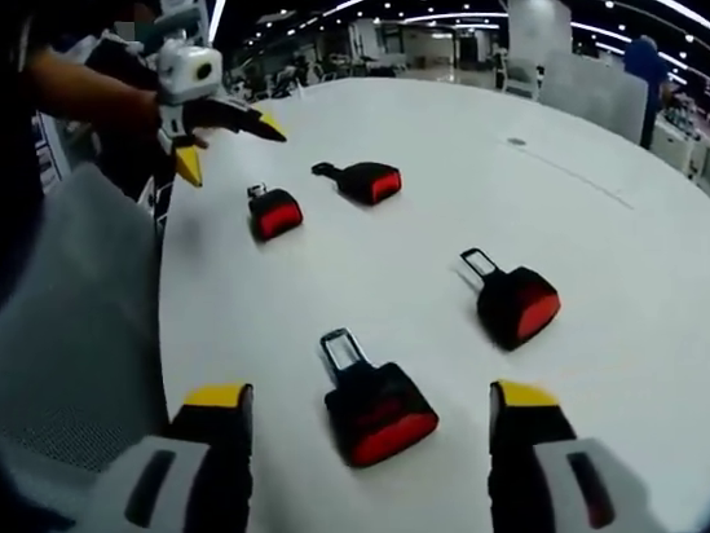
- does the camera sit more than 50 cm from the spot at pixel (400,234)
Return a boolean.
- False
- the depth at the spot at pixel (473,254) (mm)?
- Estimated at 217 mm.
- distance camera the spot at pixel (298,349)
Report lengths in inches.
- Around 7.1 in.
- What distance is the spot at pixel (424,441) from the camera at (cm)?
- Looks like 12.5 cm.
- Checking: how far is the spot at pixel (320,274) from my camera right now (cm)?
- Maybe 23.0 cm.
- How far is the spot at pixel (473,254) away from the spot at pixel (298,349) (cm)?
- It's about 16.1 cm.
